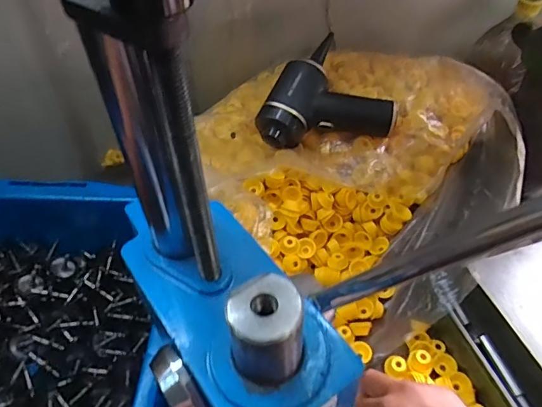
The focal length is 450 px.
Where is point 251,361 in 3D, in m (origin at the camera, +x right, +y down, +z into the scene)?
(-0.009, 0.071, 0.202)

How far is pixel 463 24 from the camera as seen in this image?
66.9cm

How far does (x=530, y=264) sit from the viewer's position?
47.5 centimetres

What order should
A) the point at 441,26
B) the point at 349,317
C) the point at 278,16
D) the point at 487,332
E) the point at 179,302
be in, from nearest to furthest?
the point at 179,302, the point at 487,332, the point at 349,317, the point at 278,16, the point at 441,26

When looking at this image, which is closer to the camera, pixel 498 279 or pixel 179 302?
pixel 179 302

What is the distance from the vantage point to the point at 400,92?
590 millimetres

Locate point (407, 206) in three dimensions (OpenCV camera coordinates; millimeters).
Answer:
(165, 4, 545)

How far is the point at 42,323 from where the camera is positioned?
496 millimetres

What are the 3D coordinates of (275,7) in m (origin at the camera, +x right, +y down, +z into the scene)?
(0.006, -0.258, 0.595)

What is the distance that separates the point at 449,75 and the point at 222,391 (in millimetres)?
540

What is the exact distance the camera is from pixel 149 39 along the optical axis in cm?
13.5

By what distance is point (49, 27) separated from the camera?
531 millimetres

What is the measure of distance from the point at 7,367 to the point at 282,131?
0.387 metres

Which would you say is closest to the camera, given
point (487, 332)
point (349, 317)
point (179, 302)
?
point (179, 302)

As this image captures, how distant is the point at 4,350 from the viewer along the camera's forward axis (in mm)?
478

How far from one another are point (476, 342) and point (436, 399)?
0.393 feet

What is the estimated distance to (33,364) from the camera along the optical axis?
471mm

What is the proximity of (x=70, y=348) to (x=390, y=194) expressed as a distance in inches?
16.00

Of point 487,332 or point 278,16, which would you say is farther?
point 278,16

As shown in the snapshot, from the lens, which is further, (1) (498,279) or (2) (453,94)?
(2) (453,94)

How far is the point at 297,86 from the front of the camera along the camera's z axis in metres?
0.519

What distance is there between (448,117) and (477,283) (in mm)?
213

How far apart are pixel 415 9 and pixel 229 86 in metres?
0.321
